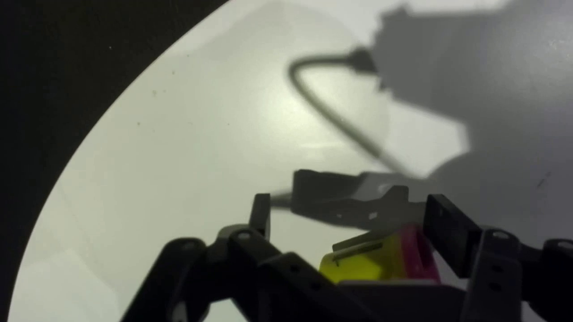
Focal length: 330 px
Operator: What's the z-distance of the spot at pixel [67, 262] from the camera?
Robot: 26.6cm.
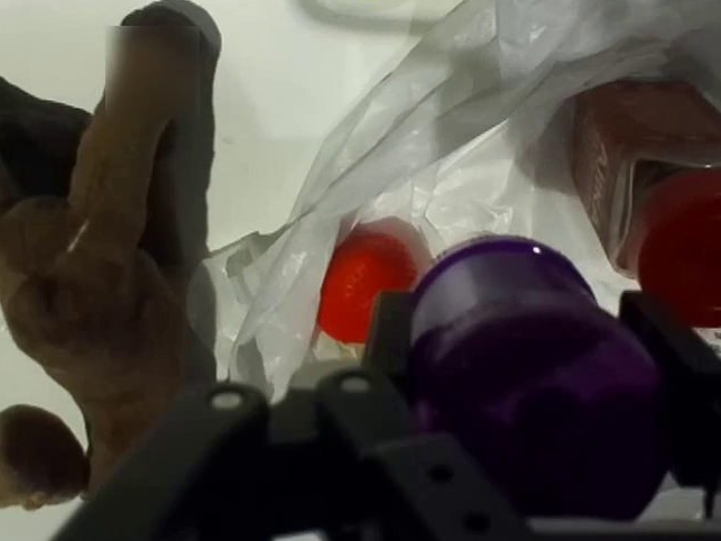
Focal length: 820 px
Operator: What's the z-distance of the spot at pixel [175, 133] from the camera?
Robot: 32.6cm.
